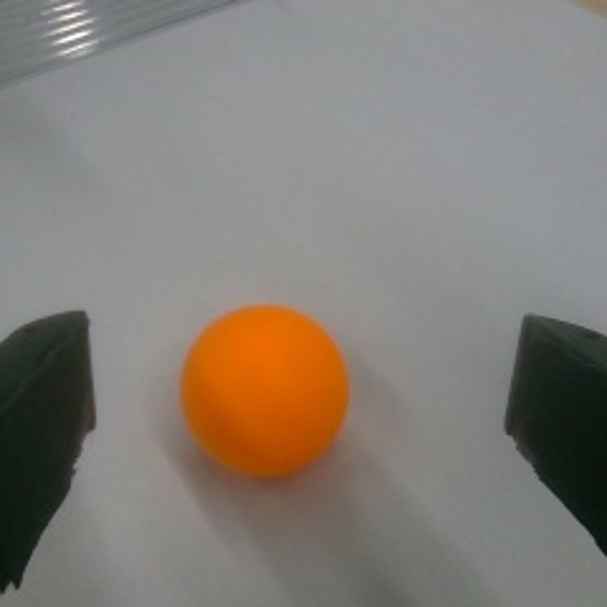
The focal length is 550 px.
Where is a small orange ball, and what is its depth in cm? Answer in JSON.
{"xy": [264, 388], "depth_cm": 11.8}
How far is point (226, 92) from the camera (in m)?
0.241
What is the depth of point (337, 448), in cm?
14.8
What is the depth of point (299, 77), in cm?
24.7
